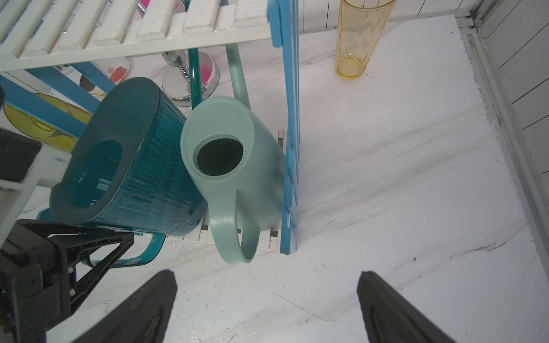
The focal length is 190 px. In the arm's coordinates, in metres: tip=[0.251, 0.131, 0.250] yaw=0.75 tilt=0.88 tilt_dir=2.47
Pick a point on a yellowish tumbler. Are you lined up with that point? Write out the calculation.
Yellowish tumbler: pixel (364, 16)
Spot straight below the gripper: (295, 267)
Offset right in the picture ≈ 0.127 m
Offset up in the picture ≈ 0.329 m
Picture right, in the arm's axes = (cos(yaw), sin(yaw)) = (cos(0.75), sin(0.75)) = (0.732, 0.682)
Picture up, in the arm's axes = (-sin(yaw), cos(yaw)) = (-0.682, 0.732)
Move = offset right · picture right + offset up · picture up = 0.127 · (0.732, 0.682) + 0.329 · (-0.682, 0.732) = (-0.131, 0.327) m
Goal = tip + move = (0.251, 0.131) + (-0.131, 0.327) = (0.120, 0.458) m
Length of the move = √((-0.131)² + 0.327²) = 0.352 m
Lined up (within 0.02 m)? 0.352 ≥ 0.02, so no
